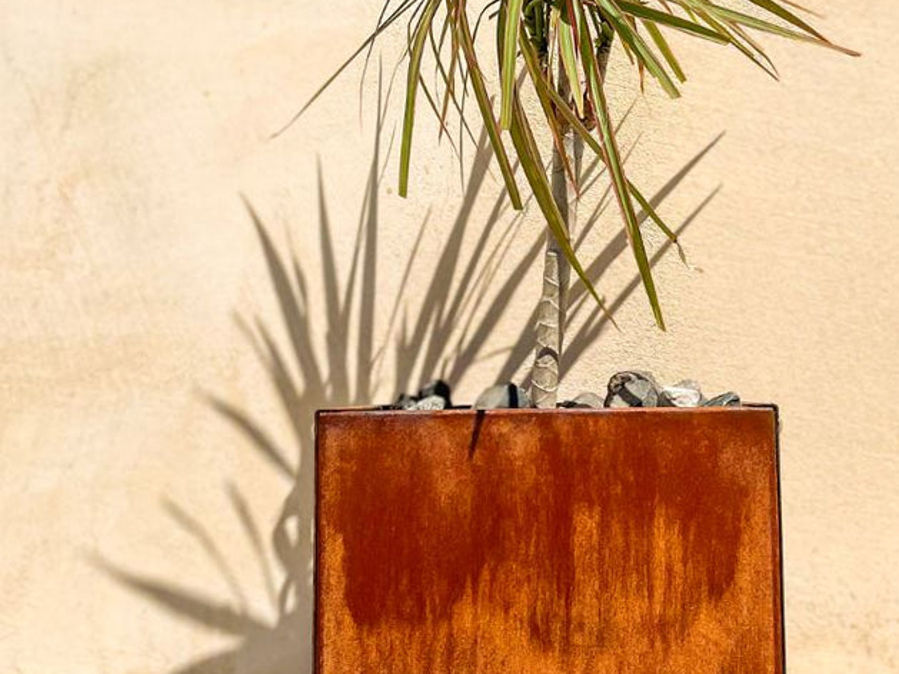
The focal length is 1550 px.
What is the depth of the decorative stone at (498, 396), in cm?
236.3
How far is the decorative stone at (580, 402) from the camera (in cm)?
242.8
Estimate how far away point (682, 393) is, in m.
2.422
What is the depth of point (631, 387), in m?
2.412
